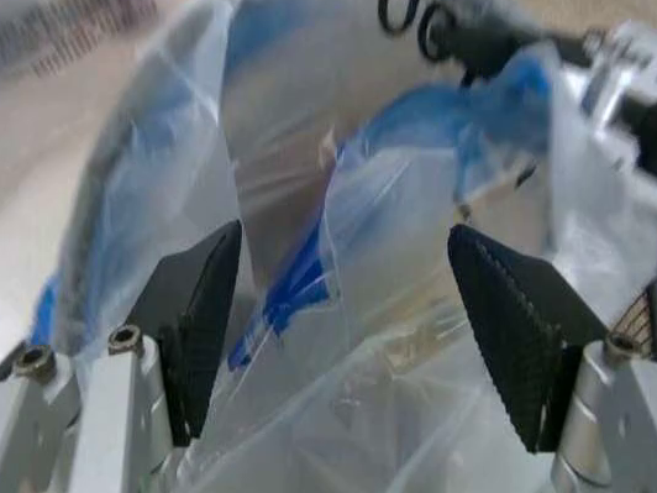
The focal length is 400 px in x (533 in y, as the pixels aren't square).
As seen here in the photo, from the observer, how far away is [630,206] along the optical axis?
0.492ft

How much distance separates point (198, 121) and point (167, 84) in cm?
1.5

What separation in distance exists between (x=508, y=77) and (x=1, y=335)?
0.516 meters

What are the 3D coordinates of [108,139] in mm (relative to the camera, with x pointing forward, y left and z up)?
(140, 79, 29)

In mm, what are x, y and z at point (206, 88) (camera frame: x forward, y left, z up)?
(155, 48, 46)

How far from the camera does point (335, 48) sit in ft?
0.615

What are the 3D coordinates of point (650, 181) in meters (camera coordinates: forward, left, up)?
(0.148, -0.116, 0.018)

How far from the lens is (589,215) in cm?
14.9

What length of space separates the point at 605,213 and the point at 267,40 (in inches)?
5.55

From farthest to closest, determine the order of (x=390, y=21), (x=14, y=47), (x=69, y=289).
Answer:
(x=14, y=47)
(x=390, y=21)
(x=69, y=289)

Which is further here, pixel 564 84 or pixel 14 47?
pixel 14 47

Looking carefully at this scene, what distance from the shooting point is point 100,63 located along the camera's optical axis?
1.029 ft

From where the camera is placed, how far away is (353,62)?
19.3cm

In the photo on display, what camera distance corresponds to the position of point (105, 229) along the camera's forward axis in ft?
0.469

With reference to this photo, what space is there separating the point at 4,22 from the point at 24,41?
0.047 feet

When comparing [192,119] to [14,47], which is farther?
[14,47]

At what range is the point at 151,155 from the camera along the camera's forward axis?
0.496 ft

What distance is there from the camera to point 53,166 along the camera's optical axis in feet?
1.206

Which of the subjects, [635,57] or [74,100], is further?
[74,100]

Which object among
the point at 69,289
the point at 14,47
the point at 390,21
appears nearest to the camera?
the point at 69,289

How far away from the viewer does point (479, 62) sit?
0.181m

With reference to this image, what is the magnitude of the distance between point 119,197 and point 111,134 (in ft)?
0.056

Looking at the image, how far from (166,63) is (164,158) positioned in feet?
0.087
